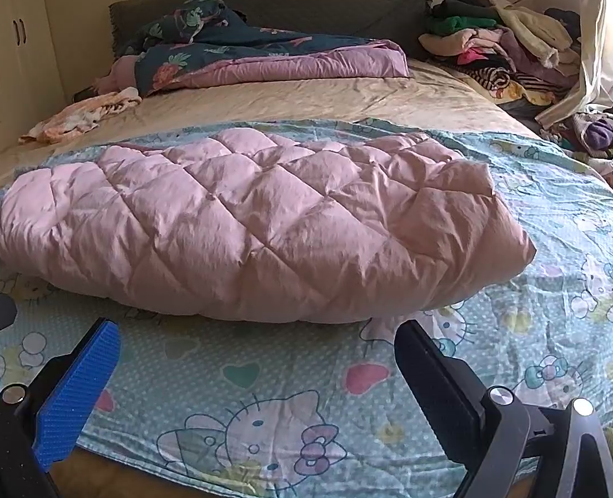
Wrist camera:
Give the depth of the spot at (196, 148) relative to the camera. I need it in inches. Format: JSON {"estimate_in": 14.3}
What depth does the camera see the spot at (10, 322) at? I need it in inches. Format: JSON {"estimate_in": 4.9}
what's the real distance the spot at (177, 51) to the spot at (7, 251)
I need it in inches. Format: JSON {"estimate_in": 54.9}
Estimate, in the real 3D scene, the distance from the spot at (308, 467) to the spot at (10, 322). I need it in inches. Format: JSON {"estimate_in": 8.2}
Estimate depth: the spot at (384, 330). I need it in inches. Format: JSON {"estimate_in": 11.4}
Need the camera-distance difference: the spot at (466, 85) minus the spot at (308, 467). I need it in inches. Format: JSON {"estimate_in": 35.6}
